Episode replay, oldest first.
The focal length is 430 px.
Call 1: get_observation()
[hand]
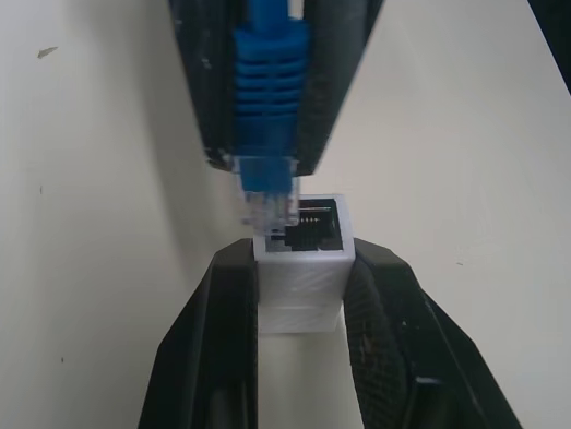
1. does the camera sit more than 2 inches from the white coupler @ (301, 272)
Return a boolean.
true
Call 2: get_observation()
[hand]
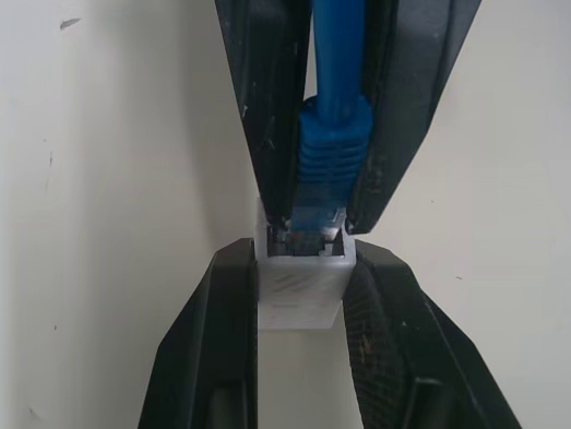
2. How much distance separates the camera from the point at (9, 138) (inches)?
4.9 inches
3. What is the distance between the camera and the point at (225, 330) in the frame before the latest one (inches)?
2.6 inches
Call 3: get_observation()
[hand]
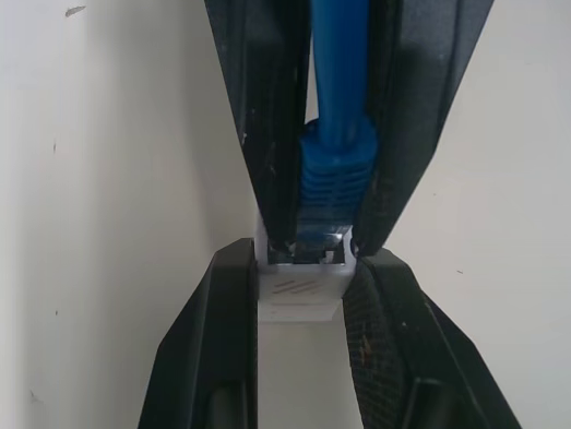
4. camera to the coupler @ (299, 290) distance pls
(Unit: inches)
3.6 inches
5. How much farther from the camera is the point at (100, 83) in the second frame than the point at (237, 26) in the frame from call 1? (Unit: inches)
3.0 inches
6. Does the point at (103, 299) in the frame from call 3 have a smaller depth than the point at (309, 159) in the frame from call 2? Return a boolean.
false
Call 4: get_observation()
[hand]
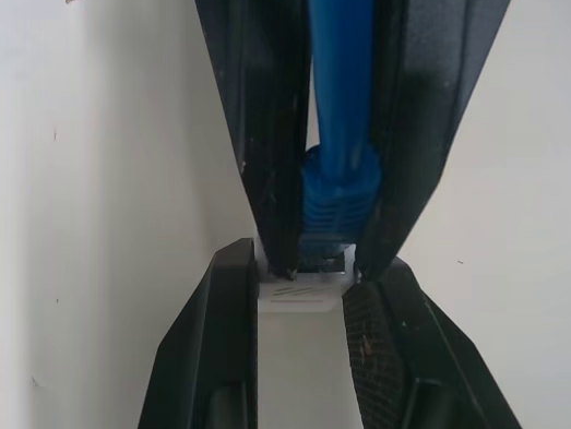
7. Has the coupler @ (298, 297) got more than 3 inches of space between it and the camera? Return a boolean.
true
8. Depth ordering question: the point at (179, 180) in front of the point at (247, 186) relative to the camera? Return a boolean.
false
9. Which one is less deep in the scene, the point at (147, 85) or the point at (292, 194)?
the point at (292, 194)
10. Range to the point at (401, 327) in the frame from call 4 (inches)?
2.7 inches
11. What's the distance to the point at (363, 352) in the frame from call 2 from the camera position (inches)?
3.1 inches
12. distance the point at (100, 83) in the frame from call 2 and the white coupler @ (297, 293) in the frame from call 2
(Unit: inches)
3.7 inches
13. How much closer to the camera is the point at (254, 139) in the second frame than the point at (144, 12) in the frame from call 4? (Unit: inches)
2.6 inches
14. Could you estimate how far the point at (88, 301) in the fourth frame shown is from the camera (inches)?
4.3 inches
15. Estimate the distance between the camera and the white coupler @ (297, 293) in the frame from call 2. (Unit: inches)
3.7 inches
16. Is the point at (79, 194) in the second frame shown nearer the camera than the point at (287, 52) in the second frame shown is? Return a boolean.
false
